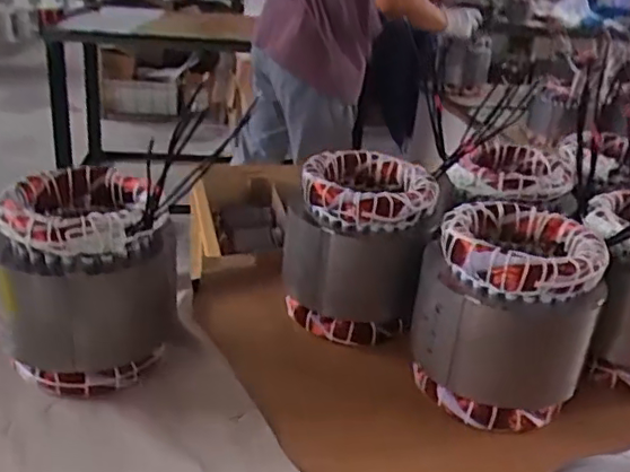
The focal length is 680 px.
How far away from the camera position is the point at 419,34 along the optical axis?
216.0 cm

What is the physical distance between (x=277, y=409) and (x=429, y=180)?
0.276m

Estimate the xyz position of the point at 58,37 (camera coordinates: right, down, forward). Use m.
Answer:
(-0.959, -0.739, 2.519)

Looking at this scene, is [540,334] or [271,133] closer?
[540,334]

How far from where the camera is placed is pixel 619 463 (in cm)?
34.7

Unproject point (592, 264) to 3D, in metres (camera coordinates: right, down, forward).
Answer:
(0.218, 0.023, 0.531)

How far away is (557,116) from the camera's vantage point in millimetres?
1610

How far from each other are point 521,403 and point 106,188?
0.408 m

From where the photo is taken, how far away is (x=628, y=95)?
1700 millimetres

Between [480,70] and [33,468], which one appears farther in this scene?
[480,70]

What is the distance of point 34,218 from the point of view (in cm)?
51.0

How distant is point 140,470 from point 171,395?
0.295ft

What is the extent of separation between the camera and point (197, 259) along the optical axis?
2351mm

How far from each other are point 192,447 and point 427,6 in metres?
1.752

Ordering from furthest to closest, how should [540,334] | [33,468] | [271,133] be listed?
1. [271,133]
2. [540,334]
3. [33,468]

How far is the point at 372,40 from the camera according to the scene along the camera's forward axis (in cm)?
212.7

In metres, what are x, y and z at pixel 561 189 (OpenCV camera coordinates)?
(0.259, -0.049, 0.709)

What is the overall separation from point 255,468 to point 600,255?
0.321 meters

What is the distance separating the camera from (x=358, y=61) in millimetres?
2194

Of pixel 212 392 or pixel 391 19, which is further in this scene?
pixel 391 19

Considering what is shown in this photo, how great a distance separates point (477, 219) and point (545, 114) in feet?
3.578

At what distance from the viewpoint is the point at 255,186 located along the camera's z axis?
2.234 m

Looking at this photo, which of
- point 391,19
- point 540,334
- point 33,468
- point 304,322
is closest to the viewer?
point 33,468
